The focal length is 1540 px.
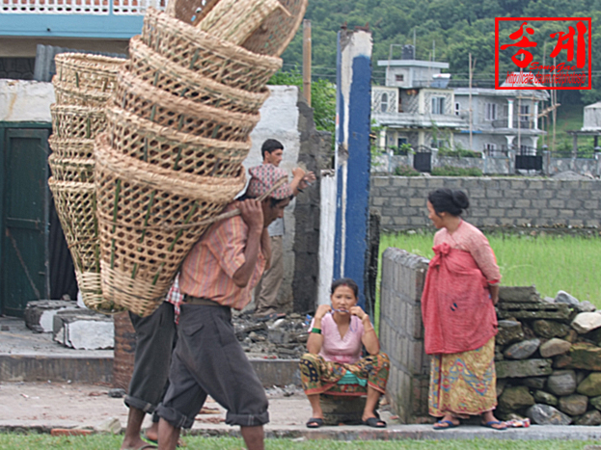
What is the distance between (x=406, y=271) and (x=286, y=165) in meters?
7.25

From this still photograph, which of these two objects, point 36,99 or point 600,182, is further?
point 600,182

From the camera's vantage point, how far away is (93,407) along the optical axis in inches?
422

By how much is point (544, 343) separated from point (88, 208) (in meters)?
4.03

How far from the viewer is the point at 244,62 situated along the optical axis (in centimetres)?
621

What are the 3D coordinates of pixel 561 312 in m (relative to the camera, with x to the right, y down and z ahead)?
(1.79, 0.60, 10.56)

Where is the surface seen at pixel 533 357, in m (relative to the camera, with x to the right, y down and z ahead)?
(1.60, 0.91, 10.54)

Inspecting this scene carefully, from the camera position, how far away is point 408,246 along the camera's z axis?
26.5 m

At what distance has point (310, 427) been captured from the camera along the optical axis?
31.5 feet

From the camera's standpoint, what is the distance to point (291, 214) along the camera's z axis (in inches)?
696

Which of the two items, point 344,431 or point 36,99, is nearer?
point 344,431

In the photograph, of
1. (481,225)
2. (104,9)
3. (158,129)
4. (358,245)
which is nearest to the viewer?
(158,129)

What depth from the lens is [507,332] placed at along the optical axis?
10.3 m

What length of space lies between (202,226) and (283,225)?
1027 cm

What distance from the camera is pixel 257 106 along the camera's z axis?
6620 mm

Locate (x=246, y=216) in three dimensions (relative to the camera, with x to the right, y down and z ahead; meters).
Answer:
(-0.24, -0.04, 6.87)

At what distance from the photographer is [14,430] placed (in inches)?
363

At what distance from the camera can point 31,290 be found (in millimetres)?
17336

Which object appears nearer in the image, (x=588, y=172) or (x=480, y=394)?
(x=480, y=394)

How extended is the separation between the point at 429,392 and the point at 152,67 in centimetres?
421

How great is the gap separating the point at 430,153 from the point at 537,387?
5540cm

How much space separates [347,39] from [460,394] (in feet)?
12.6

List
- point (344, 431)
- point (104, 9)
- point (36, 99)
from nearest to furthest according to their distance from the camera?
point (344, 431), point (36, 99), point (104, 9)
